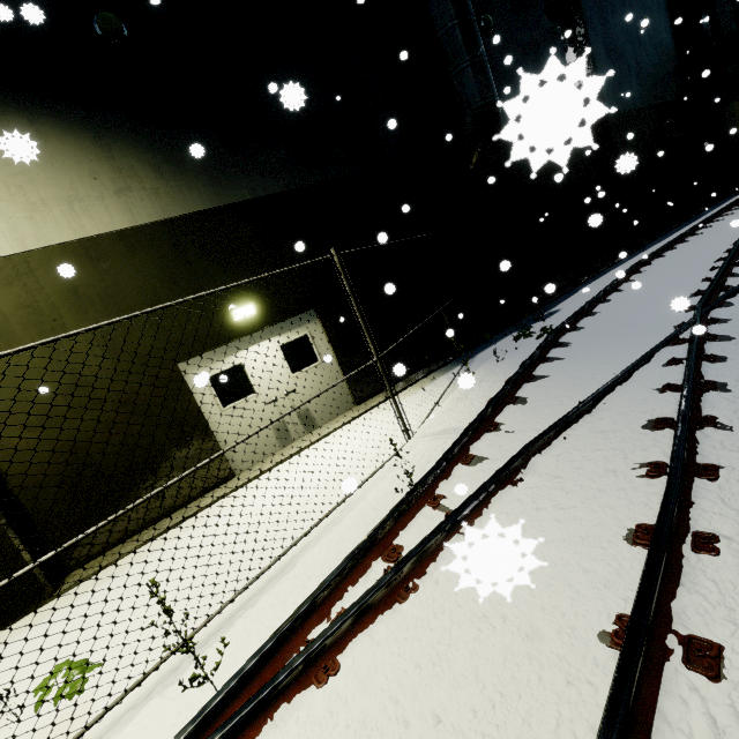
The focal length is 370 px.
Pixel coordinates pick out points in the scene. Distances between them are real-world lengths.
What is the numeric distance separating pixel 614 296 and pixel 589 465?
665 centimetres

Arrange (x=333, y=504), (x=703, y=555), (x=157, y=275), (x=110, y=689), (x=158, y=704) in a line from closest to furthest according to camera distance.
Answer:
(x=703, y=555)
(x=158, y=704)
(x=110, y=689)
(x=333, y=504)
(x=157, y=275)

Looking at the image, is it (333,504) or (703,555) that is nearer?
(703,555)

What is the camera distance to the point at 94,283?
630 centimetres

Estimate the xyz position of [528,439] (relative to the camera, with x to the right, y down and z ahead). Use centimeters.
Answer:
(183, 80, 426)

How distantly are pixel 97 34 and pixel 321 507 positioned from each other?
28.6 feet

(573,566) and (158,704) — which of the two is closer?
(573,566)

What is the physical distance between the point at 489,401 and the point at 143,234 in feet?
21.8

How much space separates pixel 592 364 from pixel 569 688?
14.8ft

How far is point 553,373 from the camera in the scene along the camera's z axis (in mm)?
5699

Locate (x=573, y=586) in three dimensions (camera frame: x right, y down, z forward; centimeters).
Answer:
(135, 144, 245)

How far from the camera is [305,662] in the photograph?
8.29 feet

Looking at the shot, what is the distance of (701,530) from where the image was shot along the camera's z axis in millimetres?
2418

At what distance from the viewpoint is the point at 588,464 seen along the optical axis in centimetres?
346

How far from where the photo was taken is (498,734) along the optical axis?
6.15ft

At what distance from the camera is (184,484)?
6934mm

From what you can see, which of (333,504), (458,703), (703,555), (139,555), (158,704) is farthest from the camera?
(139,555)

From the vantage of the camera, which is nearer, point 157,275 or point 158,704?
point 158,704

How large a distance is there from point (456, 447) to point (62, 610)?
5.96m

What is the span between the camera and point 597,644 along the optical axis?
2062 millimetres

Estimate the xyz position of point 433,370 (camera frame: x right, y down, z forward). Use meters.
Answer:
(1.60, 0.01, 9.21)

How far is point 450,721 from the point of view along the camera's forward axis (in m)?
2.01

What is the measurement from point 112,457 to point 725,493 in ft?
26.1
